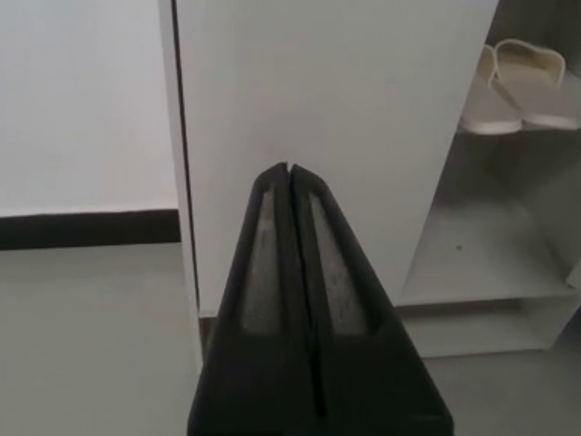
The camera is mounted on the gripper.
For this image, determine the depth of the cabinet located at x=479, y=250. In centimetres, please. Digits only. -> 78.7
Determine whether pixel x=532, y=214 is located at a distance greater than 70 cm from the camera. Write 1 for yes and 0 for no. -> 1
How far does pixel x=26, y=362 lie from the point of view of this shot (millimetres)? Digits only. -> 745
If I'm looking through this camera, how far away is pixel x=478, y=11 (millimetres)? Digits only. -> 428
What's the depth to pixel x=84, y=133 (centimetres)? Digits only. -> 76.4
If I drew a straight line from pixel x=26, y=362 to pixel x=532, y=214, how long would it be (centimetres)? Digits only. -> 83.0
